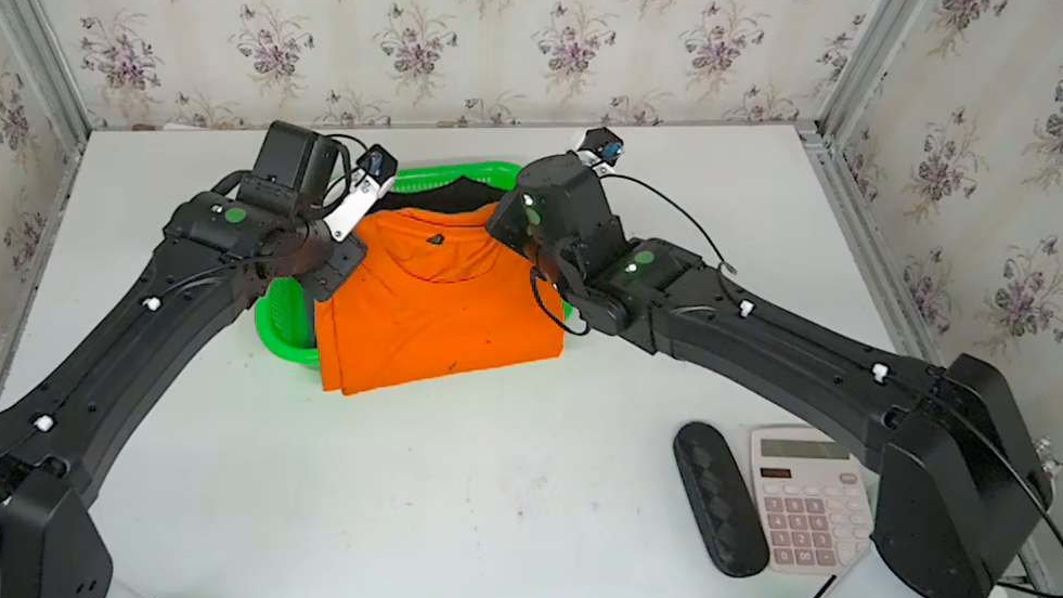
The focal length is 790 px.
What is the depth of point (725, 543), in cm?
81.6
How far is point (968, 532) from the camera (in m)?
0.445
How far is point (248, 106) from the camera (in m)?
1.237
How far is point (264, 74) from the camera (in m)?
1.201
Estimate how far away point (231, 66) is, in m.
1.191
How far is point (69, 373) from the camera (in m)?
0.473
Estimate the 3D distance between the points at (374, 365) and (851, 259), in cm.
68.6
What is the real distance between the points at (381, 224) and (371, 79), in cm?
43.7
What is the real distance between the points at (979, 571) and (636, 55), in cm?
84.7
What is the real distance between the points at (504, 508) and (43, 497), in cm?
56.6
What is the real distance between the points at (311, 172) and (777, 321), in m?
0.366
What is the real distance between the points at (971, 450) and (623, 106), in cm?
81.2
